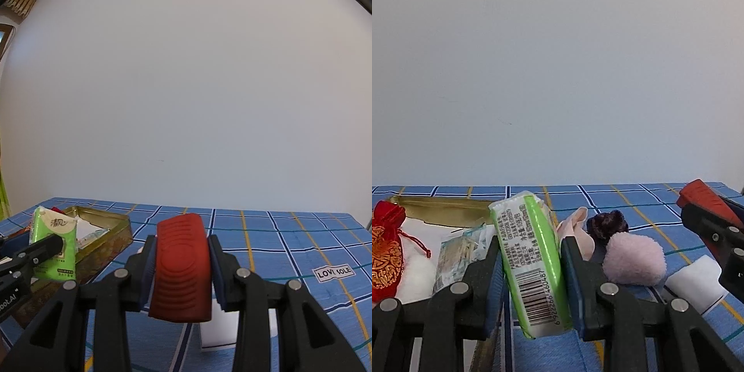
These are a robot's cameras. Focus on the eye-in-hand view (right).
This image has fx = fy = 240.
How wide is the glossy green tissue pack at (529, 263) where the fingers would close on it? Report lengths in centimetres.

I'd estimate 2.5 centimetres.

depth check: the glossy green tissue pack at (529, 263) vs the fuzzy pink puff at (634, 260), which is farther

The fuzzy pink puff, it's more distant.

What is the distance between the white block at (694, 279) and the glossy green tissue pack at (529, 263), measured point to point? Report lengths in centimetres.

My estimate is 23.2 centimetres.

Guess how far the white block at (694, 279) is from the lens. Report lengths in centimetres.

It's 21.2 centimetres away.

